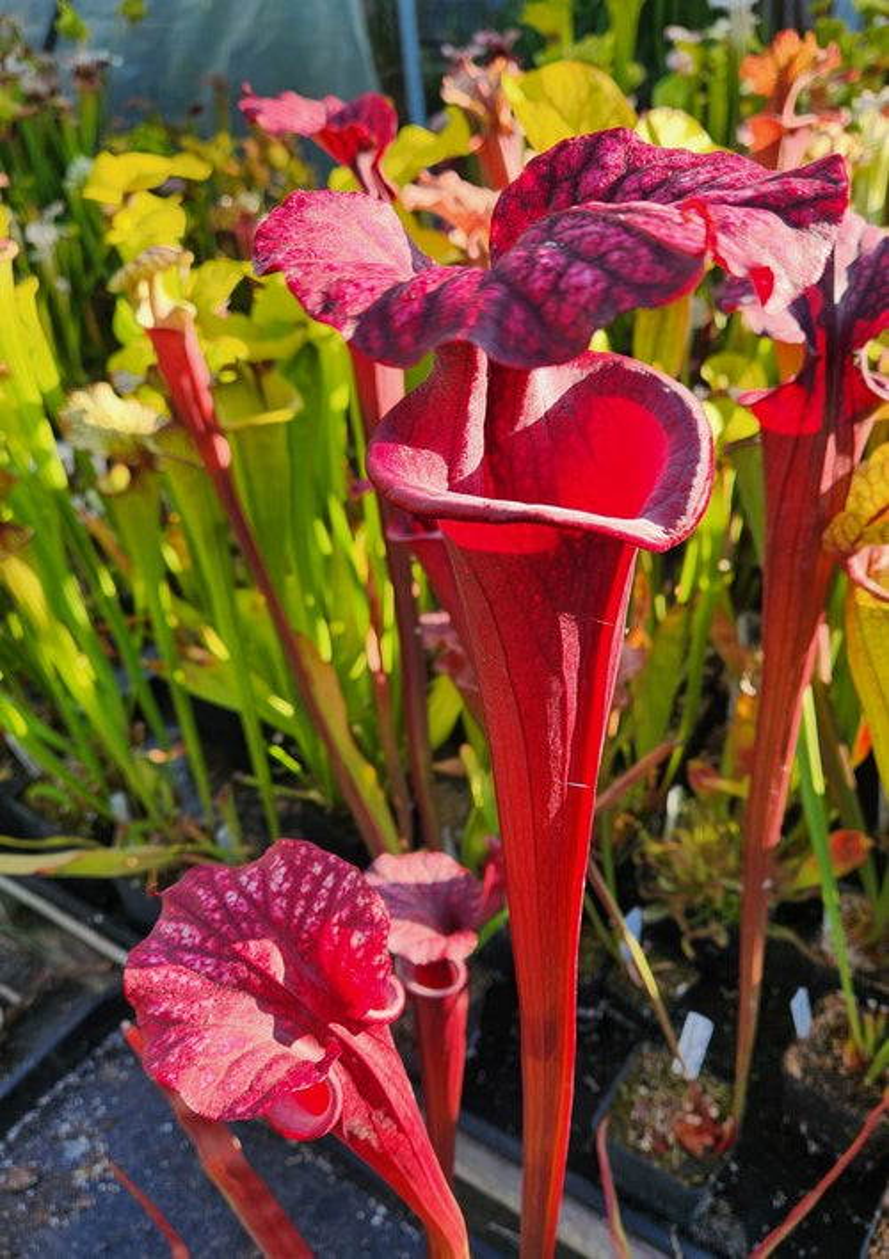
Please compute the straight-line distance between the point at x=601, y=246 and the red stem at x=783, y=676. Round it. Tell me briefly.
Just about 0.28 m.
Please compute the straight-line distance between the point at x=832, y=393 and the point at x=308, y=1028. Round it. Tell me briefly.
Just about 0.29 m.
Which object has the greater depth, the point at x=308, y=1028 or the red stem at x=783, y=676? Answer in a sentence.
The red stem at x=783, y=676 is further.
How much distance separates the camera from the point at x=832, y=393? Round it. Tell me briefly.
0.51 m.
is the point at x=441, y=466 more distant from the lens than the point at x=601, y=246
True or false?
true
